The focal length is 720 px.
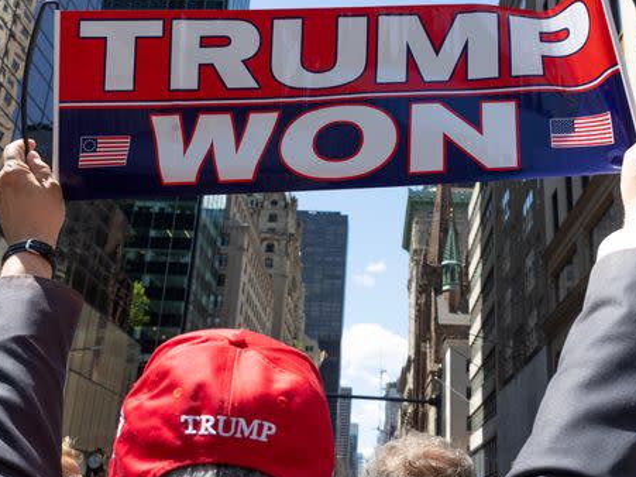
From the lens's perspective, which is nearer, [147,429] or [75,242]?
[147,429]

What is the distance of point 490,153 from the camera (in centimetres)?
478

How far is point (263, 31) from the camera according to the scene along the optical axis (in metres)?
5.07

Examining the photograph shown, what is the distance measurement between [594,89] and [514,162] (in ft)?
2.33

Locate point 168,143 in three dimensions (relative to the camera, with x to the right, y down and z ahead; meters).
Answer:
(-0.98, -0.63, 4.84)

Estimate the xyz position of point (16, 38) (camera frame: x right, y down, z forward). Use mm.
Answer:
(-14638, -9688, 36277)

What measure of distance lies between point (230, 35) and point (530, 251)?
118 ft

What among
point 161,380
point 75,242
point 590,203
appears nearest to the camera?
point 161,380

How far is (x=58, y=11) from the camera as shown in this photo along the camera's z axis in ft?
16.0

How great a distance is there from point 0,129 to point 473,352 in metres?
49.8

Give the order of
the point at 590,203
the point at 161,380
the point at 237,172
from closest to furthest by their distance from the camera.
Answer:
the point at 161,380, the point at 237,172, the point at 590,203

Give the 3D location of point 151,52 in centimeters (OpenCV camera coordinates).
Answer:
(-112, -125, 497)

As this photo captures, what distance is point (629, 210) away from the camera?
1.53 metres

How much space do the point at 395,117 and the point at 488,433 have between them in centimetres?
5601

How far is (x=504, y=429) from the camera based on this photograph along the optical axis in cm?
4606

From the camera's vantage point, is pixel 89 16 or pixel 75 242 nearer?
pixel 89 16

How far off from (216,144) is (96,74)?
955 millimetres

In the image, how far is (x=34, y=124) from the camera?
39132 mm

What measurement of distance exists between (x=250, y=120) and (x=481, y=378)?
61772 mm

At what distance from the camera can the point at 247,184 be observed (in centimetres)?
476

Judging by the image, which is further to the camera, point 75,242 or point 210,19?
point 75,242

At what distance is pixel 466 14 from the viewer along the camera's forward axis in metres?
5.02

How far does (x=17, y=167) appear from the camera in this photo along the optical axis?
2.24 m
